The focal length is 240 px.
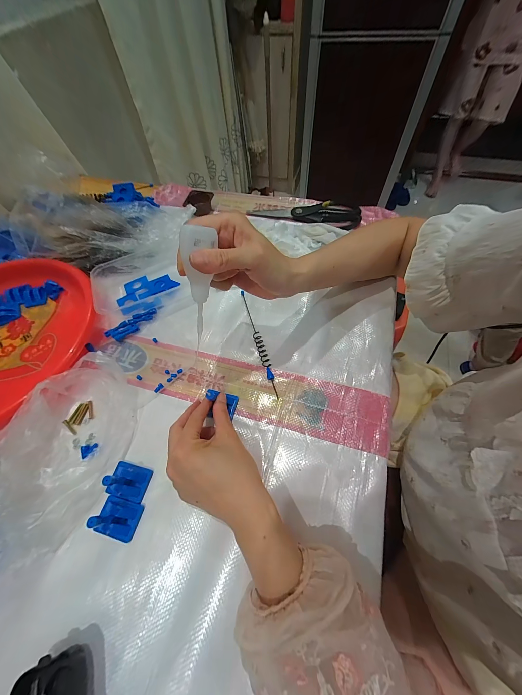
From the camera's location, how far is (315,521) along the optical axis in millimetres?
257

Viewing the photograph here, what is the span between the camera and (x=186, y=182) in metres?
1.133

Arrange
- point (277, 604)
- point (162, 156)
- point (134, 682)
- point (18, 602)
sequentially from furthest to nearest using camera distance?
point (162, 156), point (18, 602), point (134, 682), point (277, 604)

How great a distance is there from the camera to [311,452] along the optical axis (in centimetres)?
28.9

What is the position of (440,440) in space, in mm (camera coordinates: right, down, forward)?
(243, 126, 332)

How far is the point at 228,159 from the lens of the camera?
4.546ft

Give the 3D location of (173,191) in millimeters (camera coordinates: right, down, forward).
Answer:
(-207, -368, 579)

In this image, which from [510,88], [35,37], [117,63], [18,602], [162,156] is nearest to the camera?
[18,602]

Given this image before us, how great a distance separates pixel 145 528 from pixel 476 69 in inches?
116.51

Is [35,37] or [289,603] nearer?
[289,603]

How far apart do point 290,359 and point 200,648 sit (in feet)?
0.975

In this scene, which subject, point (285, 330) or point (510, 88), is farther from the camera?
point (510, 88)

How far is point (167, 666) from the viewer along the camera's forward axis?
0.690ft

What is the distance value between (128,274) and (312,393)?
38.9cm

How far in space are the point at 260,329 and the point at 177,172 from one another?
1.076m

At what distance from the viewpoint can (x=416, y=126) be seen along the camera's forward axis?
167.2cm

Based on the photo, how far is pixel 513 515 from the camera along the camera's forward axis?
0.231 m

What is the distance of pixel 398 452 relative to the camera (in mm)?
447

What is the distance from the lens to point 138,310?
0.397 metres

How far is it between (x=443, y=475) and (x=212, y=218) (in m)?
0.399

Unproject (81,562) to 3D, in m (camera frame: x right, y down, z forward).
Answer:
(-0.186, 0.223, 0.254)

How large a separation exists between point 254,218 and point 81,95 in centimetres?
70.2

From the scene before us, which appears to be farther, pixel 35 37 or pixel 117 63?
pixel 117 63
